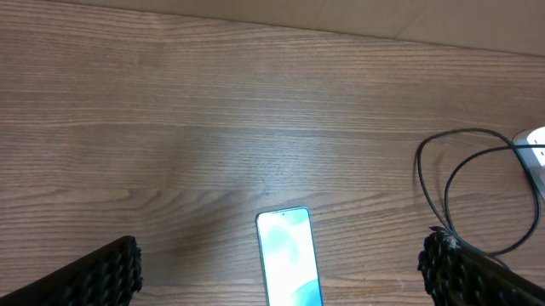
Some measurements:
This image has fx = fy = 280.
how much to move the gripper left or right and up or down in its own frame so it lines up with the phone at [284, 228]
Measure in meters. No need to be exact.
0.02 metres to the right, 0.19 metres down
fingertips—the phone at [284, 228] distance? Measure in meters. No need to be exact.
0.30 metres
